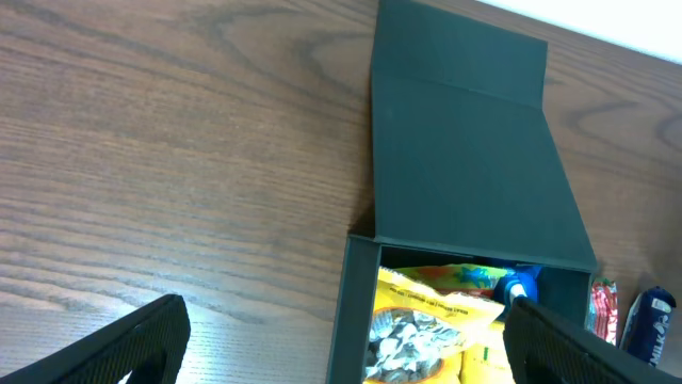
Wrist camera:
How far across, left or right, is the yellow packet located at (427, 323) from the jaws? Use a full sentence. The horizontal offset in the image from the tool tip to the yellow packet located at (427, 323) is 66 millimeters to the right.
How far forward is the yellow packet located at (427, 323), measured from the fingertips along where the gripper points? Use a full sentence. The along-axis distance from the fingertips to the yellow packet located at (427, 323) works out to 128 millimeters.
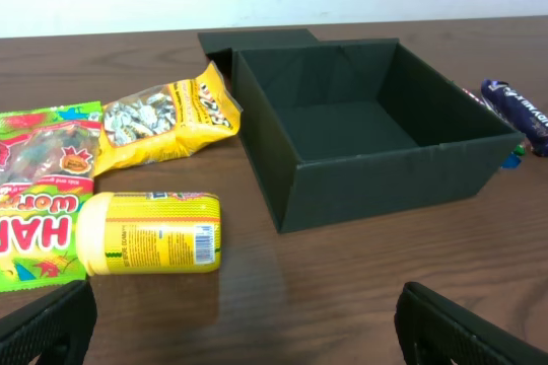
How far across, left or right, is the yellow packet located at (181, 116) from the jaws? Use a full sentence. The horizontal offset in the image from the tool tip to the yellow packet located at (181, 116) is 61 millimeters to the left.
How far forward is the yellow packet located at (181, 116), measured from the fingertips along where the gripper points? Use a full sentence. The along-axis distance from the fingertips to the yellow packet located at (181, 116) works out to 248 millimeters.
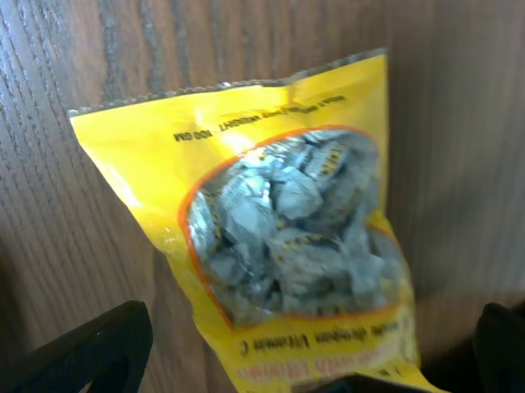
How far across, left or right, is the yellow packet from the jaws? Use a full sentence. The horizontal offset in the image from the tool tip to the yellow packet is 22 millimeters to the left.
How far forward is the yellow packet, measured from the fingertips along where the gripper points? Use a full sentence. The along-axis distance from the fingertips to the yellow packet works out to 41 millimeters.
